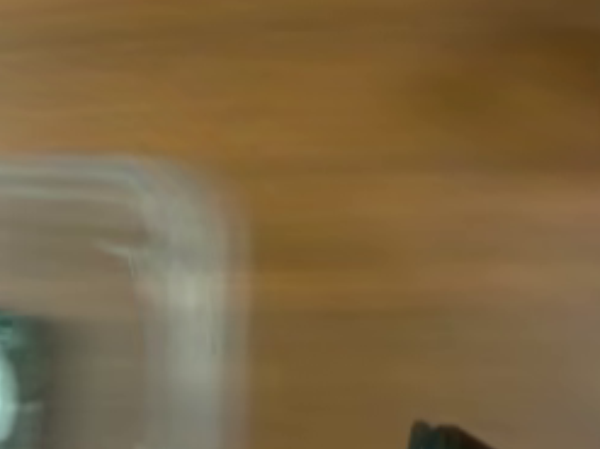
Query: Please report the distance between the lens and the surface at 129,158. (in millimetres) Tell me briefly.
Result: I'd estimate 315 millimetres.
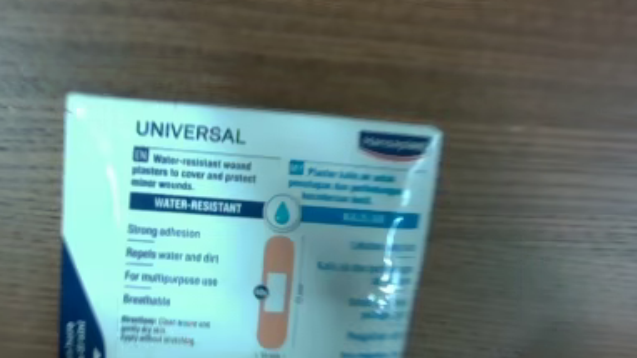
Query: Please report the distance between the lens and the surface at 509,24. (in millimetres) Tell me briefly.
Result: I'd estimate 173 millimetres.
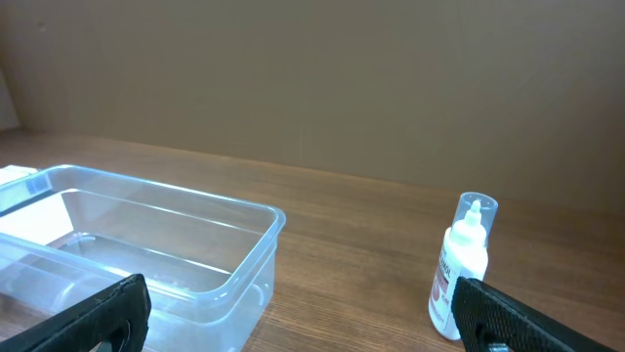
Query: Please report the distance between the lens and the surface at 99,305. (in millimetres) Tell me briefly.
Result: I'd estimate 72 millimetres.
